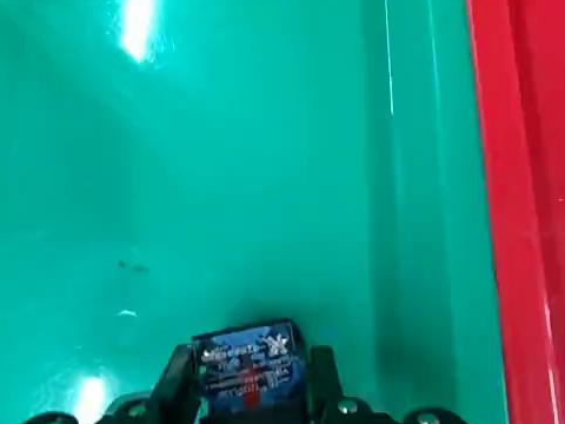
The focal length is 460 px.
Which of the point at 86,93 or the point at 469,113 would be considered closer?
the point at 469,113

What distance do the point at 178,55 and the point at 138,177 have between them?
59 millimetres

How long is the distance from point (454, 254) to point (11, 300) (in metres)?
0.177

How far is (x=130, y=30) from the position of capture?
0.214 m

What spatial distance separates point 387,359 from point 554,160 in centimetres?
10.1

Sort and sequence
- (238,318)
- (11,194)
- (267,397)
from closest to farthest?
(267,397) → (238,318) → (11,194)

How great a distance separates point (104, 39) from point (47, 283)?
0.115 meters

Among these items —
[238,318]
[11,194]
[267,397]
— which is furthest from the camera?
[11,194]

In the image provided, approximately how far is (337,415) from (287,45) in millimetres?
155

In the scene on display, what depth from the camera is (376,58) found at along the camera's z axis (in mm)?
194

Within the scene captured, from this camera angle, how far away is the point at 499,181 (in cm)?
16.8

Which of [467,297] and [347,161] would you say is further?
[347,161]

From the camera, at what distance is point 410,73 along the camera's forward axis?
17.7 cm

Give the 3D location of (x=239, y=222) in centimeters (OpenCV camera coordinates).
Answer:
(-1.7, 0.4, 18.7)

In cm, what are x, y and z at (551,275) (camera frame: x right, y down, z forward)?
(9.9, 2.3, 16.7)

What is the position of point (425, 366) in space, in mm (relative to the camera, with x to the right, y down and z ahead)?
(48, 52, 153)

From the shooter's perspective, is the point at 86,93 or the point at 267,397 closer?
the point at 267,397

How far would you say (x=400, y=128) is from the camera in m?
0.180

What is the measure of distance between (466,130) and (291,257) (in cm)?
7.9

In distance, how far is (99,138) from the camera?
0.666 feet

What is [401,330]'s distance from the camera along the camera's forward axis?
165 millimetres

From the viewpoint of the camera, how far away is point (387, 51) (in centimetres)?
19.3

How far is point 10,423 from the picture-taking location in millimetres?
179
